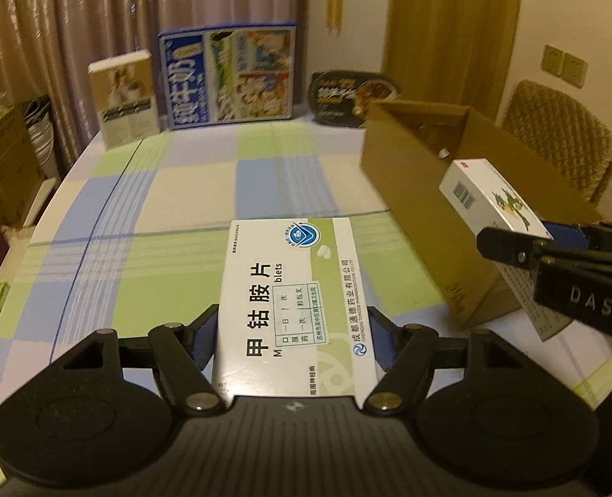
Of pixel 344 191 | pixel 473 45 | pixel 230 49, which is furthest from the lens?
pixel 473 45

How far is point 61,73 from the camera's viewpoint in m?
0.994

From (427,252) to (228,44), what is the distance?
531 mm

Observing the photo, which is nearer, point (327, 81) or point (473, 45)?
point (327, 81)

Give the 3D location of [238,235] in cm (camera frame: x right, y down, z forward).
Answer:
(-3.7, -0.7, 16.6)

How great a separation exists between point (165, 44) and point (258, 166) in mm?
326

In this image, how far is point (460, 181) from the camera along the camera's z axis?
0.184 m

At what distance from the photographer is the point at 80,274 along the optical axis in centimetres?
32.6

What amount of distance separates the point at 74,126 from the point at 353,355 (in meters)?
1.752

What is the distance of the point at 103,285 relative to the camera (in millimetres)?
318

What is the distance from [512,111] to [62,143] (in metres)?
1.988

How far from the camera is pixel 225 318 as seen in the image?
0.134m

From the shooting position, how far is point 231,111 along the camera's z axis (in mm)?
623

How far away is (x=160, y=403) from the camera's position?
0.188 ft

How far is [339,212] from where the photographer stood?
1.459ft

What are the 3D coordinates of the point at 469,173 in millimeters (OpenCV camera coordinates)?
(105, -47, 177)

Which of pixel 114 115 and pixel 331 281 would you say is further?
pixel 114 115

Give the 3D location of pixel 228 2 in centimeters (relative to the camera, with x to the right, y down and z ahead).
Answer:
(-35.3, -114.0, 108.6)

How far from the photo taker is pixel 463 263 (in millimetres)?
291

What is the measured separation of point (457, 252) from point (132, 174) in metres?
0.522

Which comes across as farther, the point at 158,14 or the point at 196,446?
the point at 158,14

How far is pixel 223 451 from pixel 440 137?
58.4cm

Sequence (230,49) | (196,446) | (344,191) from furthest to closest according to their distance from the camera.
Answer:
(230,49), (344,191), (196,446)
